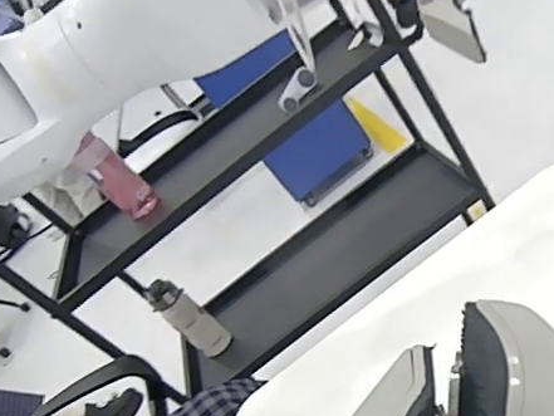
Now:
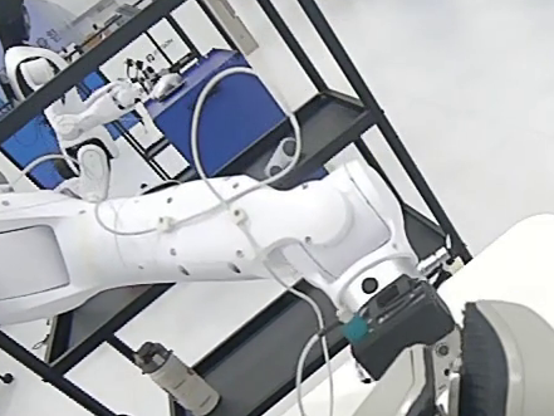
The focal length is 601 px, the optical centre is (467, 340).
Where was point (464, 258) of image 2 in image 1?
[486, 204]
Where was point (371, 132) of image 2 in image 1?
[391, 63]
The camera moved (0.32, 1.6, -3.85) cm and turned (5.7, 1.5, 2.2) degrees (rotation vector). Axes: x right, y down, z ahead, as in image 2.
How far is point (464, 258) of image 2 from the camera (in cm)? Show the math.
Same point in image 1: (486, 204)
Lens distortion: small
Without the rotation = (486, 204) rotated by (-5.7, -1.5, -2.2) degrees = (466, 265)
Parallax in y = 265 - 258 = 7 px, too small to triangulate
Depth by eye ~ 129.6 cm
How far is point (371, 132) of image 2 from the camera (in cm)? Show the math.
Same point in image 1: (391, 63)
Lens distortion: small
Without the rotation = (391, 63) rotated by (-5.7, -1.5, -2.2) degrees = (369, 135)
Parallax in y = 135 - 132 = 3 px, too small to triangulate
Depth by eye ~ 301.2 cm
